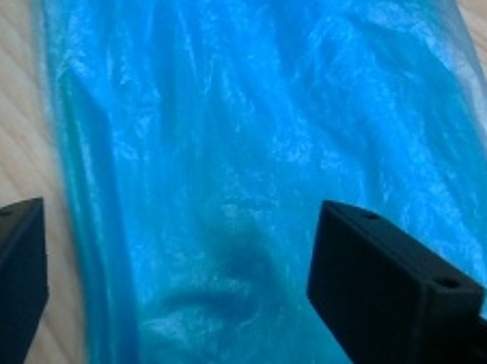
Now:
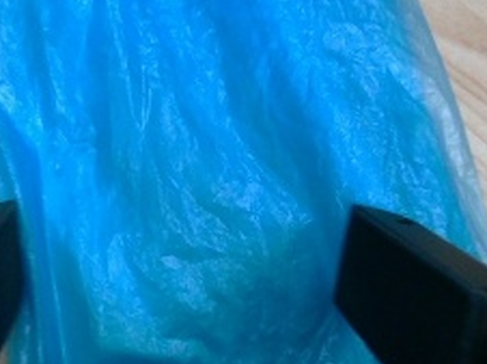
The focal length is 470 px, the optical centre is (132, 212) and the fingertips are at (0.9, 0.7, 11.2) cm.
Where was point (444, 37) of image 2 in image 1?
[481, 17]
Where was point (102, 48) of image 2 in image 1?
[168, 24]
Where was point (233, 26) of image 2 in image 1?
[286, 3]
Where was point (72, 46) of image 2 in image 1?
[140, 22]
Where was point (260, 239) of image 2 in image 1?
[310, 191]
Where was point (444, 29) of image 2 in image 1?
[481, 10]
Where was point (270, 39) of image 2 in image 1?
[320, 14]
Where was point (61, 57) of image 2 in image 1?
[130, 31]
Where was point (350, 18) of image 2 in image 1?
out of view
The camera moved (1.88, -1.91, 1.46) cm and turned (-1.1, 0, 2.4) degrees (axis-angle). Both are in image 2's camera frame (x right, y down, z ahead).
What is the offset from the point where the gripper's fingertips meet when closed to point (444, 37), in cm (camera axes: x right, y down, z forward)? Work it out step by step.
In image 1: (481, 17)
Lens distortion: small
With the camera's turn undone = (481, 17) rotated by (1.1, 0, -2.4) degrees = (475, -8)
Parallax in y = -8 - 37 = -45 px
Pixels from centre = -8 - 212 = -220 px
Depth = (focal length * move down - pixels from centre * move ahead) / parallax = (470 * (-1.91) - (-220) * 1.46) / (-45) = (-897.7 - (-321.2)) / (-45) = -576.5 / (-45) = 12.8 cm
Right of the camera = (x - centre x) * depth / focal length = (444 - 132) * 12.8 / 470 = 8.5 cm
Down from the camera = (y - centre y) * depth / focal length = (37 - 212) * 12.8 / 470 = -4.8 cm
Offset = (right, down, depth) - fingertips = (8.5, -4.8, 12.8) - (0.9, 0.7, 11.2) = (7.6, -5.5, 1.6) cm
Would closing now pinch that exact spot? no
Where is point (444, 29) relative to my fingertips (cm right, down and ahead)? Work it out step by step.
In image 1: (481, 10)
Lens distortion: small
With the camera's turn undone = (481, 10) rotated by (1.1, 0, -2.4) degrees = (475, -15)
Parallax in y = -15 - 29 = -44 px
Pixels from centre = -15 - 212 = -227 px
Depth = (focal length * move down - pixels from centre * move ahead) / parallax = (470 * (-1.91) - (-227) * 1.46) / (-44) = (-897.7 - (-331.42)) / (-44) = -566.28 / (-44) = 12.9 cm
Right of the camera ≈ 8.7 cm
Down from the camera ≈ -5.1 cm
Offset = (right, down, depth) - fingertips = (8.7, -5.1, 12.9) - (0.9, 0.7, 11.2) = (7.8, -5.8, 1.7) cm
Would closing now pinch that exact spot? no
